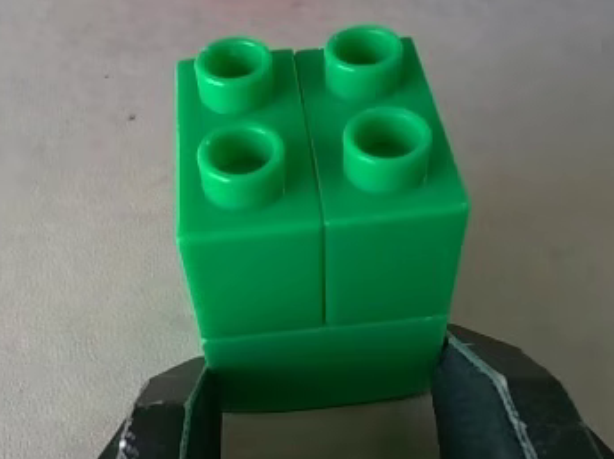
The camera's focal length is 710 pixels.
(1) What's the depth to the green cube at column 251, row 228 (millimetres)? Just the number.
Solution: 79
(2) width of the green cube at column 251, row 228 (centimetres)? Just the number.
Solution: 1.6
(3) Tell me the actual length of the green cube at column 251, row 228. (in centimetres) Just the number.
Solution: 3.9
